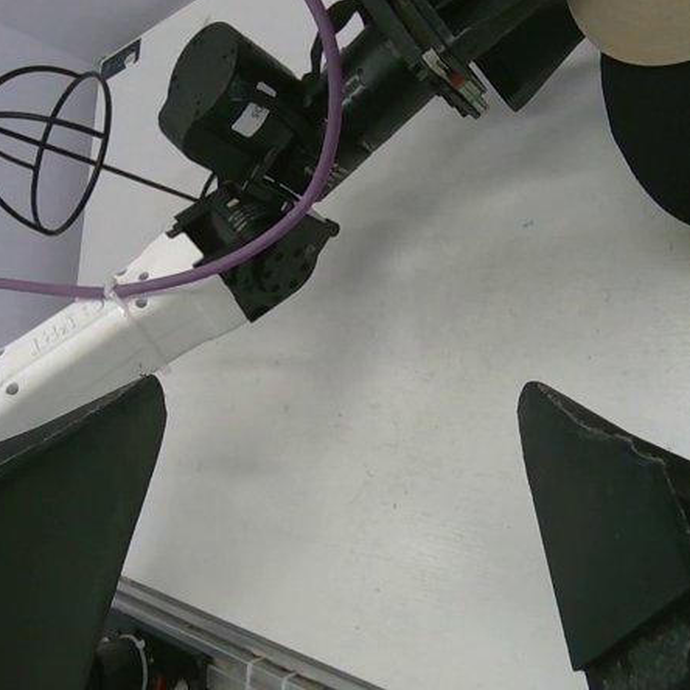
Nudging the tan hat sideways with fingers on its left side in the camera's view: away from the gripper or toward the gripper?
away from the gripper
Someone sees this photo reflected in a mirror. Which half, left or right, should they look at to find the tan hat?
left
